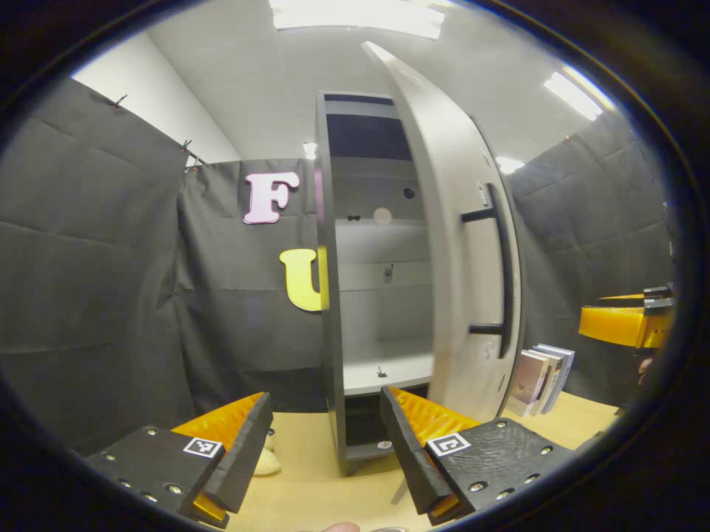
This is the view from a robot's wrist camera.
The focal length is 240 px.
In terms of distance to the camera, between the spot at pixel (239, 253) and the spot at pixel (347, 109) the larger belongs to the spot at pixel (239, 253).
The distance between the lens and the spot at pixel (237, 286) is 892 millimeters.
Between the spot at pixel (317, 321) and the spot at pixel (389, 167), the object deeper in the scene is the spot at pixel (317, 321).
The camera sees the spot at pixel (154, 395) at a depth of 523 millimeters.
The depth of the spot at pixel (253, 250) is 952 millimeters.
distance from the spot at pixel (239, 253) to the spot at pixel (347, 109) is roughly 788 millimeters
